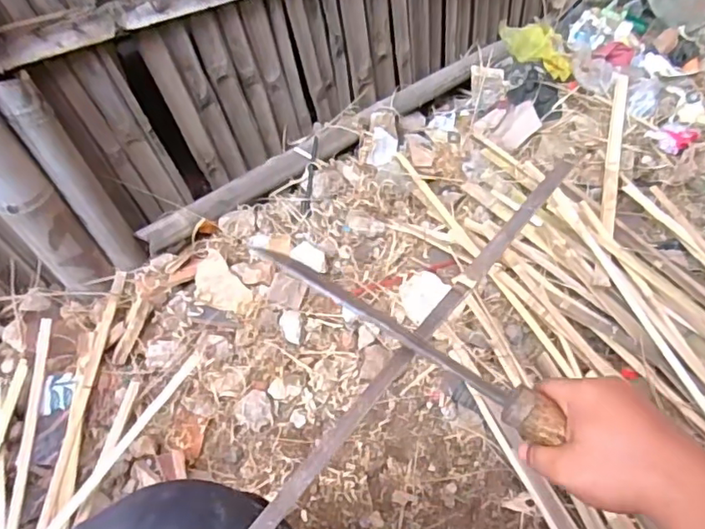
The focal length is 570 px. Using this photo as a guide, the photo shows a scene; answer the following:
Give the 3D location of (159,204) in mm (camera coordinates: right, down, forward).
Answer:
(-301, -93, 983)

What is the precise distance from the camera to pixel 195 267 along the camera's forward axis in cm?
94.2

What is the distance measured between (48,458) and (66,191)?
14.25 inches

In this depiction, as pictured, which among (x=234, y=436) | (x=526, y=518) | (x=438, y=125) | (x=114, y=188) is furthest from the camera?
(x=438, y=125)

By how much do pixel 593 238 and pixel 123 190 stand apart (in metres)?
0.736

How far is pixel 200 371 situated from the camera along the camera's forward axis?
2.871ft

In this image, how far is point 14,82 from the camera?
76.0cm

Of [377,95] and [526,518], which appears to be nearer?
[526,518]

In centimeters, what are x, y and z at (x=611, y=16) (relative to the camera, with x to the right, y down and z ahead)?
(59.9, -56.9, 127.3)

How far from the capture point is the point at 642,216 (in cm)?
96.6

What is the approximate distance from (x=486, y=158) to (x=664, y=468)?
0.829m

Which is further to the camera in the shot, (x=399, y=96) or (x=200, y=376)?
(x=399, y=96)

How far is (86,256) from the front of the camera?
91.5 centimetres

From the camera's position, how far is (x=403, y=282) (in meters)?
0.930

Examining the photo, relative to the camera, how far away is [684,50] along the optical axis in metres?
1.191

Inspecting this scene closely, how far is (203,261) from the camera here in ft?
3.101

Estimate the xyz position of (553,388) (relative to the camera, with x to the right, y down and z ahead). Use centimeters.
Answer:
(14.2, 8.7, 38.0)

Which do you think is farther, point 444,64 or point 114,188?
point 444,64

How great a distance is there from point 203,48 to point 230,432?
558 millimetres

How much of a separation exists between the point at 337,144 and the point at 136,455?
60.4 cm

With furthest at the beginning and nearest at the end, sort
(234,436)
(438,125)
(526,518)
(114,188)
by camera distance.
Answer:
1. (438,125)
2. (114,188)
3. (234,436)
4. (526,518)

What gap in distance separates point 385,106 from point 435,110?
15.6 centimetres

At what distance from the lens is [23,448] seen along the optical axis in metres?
0.805
